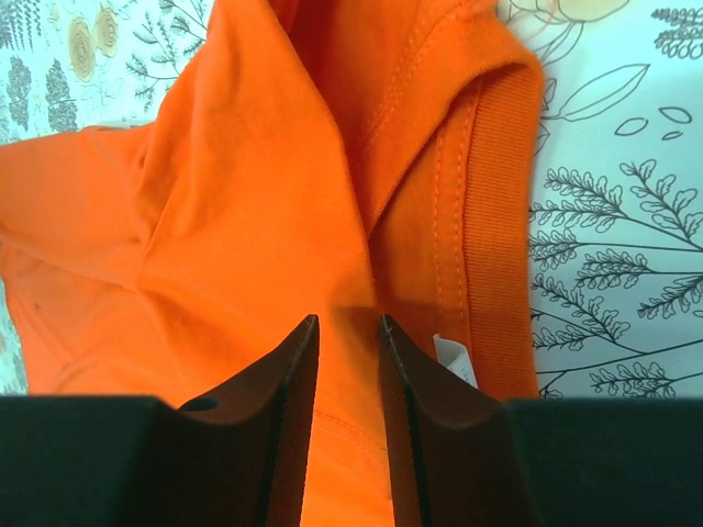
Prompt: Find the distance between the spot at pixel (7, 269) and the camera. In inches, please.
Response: About 19.4 inches.

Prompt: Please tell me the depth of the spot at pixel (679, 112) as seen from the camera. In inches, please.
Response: About 3.8 inches.

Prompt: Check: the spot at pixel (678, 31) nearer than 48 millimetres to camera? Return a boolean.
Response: False

